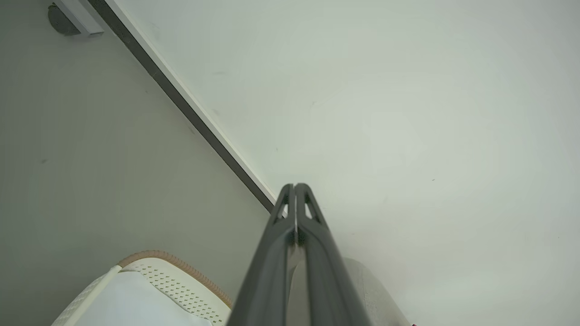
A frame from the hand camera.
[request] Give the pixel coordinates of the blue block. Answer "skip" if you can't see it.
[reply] skip
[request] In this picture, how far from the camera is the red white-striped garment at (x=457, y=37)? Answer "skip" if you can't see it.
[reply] skip
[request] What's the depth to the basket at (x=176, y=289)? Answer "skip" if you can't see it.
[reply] Close to 40.3 centimeters.
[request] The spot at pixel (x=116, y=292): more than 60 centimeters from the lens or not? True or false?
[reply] False.
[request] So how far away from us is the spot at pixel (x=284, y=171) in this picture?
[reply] Approximately 79.4 centimeters.
